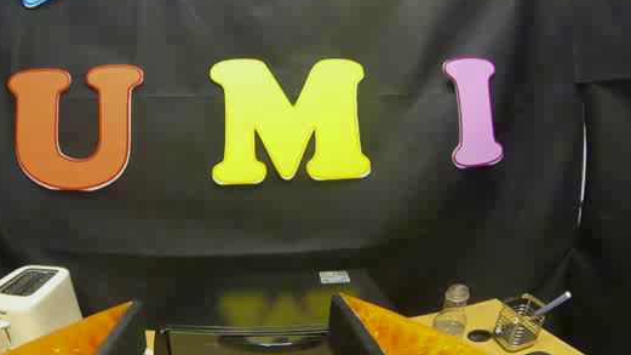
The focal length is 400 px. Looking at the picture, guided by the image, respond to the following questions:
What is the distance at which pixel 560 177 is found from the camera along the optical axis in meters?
0.952

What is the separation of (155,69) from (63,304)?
1.894 feet

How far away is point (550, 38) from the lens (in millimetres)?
919

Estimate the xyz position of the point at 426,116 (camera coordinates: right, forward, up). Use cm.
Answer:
(25.9, 85.2, 15.0)

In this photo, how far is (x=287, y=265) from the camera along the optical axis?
79.6 centimetres

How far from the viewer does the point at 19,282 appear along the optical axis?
0.525 m

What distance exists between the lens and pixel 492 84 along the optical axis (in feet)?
2.890

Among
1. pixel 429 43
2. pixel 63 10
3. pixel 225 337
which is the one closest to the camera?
pixel 225 337

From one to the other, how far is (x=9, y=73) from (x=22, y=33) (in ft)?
0.360

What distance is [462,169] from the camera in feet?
2.878

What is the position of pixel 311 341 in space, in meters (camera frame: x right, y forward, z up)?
(0.004, 0.449, -0.233)

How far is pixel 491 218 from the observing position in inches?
35.87

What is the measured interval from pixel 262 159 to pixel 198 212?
0.591ft

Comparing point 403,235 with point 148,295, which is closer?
point 148,295

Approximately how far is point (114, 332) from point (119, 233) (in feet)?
2.260

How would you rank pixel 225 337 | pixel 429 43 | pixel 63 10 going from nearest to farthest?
pixel 225 337 → pixel 63 10 → pixel 429 43

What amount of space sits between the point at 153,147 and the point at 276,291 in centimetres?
41.1

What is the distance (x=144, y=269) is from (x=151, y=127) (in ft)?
1.107

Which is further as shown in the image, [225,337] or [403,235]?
[403,235]

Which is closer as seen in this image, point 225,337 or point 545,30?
point 225,337

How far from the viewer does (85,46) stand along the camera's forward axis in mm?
670

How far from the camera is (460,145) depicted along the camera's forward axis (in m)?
0.869

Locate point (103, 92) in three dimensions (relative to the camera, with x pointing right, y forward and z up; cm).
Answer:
(-43.1, 68.8, 19.4)
